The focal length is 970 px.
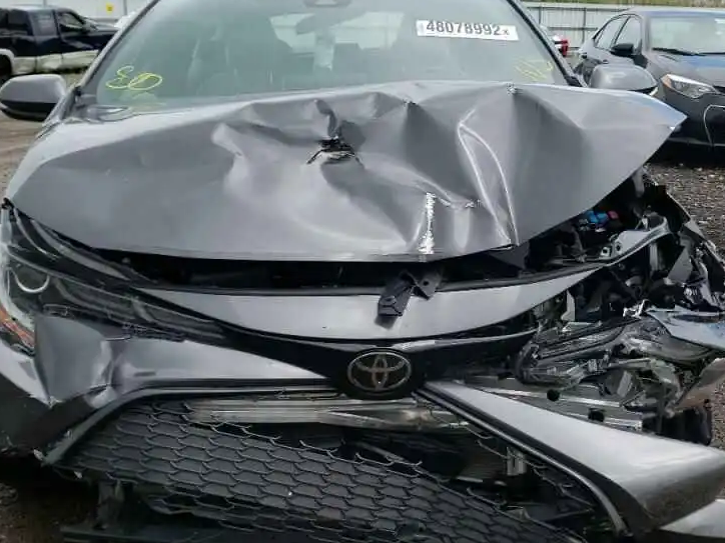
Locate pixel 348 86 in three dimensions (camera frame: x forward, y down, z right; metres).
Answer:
(3.37, -0.63, -0.05)

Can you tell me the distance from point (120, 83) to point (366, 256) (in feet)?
5.72

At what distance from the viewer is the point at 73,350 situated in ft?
7.55

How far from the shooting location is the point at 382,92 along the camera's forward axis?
283 centimetres

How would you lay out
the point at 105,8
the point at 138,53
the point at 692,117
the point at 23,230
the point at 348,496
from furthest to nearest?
the point at 105,8 → the point at 692,117 → the point at 138,53 → the point at 23,230 → the point at 348,496

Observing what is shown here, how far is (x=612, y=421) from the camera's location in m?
2.31

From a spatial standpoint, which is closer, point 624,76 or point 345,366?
point 345,366

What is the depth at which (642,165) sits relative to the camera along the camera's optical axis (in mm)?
2609

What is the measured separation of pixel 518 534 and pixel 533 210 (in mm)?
796

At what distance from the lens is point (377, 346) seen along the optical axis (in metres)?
2.17

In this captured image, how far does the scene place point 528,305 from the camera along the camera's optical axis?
230cm

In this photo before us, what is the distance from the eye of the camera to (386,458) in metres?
2.26

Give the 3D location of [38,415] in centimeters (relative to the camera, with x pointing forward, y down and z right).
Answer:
(230, 34, -77)

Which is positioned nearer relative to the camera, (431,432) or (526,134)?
(431,432)

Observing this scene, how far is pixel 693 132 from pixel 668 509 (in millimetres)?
7754

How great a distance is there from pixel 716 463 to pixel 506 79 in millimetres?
1780

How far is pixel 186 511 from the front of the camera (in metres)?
2.23

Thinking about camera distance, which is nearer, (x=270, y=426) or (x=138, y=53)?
(x=270, y=426)

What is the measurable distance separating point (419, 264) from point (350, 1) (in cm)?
191

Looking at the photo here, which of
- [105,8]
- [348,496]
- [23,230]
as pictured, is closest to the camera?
[348,496]

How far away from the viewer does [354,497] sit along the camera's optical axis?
216 centimetres

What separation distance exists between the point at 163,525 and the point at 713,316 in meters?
1.49

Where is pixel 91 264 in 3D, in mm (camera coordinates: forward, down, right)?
(2397, -16, -667)
